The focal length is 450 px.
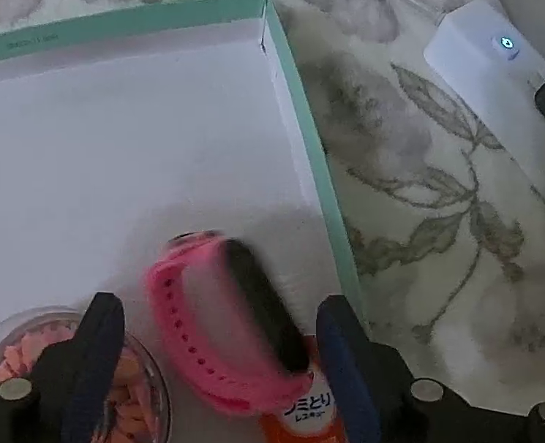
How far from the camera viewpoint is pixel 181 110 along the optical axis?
195 mm

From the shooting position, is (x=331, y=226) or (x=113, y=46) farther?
(x=113, y=46)

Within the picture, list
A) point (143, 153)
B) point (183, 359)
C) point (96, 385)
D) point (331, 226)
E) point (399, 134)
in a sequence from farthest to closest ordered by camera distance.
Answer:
point (399, 134) > point (143, 153) > point (331, 226) > point (183, 359) > point (96, 385)

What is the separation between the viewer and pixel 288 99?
0.187m

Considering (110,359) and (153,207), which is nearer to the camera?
(110,359)

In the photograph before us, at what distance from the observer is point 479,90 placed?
0.688 ft

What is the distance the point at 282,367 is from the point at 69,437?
0.213ft

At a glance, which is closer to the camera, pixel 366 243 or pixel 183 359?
pixel 183 359

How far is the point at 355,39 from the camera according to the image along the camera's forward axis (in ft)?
0.742

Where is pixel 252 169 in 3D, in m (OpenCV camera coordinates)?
(-0.009, -0.022, 0.189)

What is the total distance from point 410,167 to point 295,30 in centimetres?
9.4

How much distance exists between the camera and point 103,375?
94mm

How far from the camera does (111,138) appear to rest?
0.186 meters

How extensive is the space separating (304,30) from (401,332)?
0.518 feet

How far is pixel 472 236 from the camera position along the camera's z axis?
19.3cm

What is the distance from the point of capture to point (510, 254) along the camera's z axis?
0.192 m

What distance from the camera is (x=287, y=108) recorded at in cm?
18.9

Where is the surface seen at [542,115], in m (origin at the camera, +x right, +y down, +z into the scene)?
(0.135, -0.048, 0.189)

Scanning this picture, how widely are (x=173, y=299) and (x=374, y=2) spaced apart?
0.684 ft

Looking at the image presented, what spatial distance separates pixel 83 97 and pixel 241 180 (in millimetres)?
85

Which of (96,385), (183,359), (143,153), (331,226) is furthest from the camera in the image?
(143,153)

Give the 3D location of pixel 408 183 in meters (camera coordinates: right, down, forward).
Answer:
(0.062, -0.017, 0.198)

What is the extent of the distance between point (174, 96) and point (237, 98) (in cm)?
2.9
